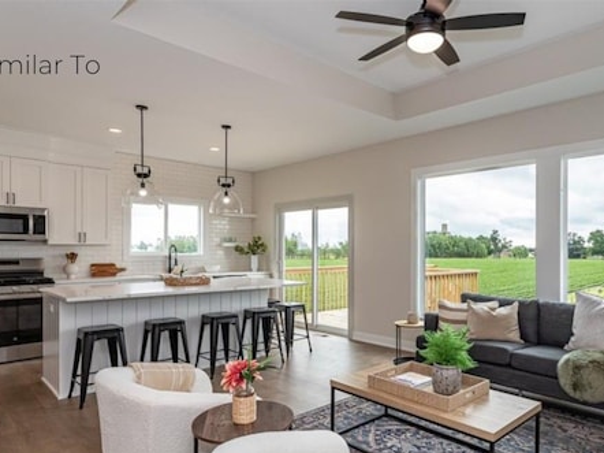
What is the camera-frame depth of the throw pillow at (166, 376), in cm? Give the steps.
Edge pixels: (129, 366), (195, 370)
Physical span parallel to the image plane ~ 35.6 cm
Apparent span = sqrt((195 - 129)**2 + (370 - 366)**2) = 66 px
Focal length ~ 420 px
Distance from the camera = focal length * physical span / apparent span = 420 * 35.6 / 66 = 226.5 cm
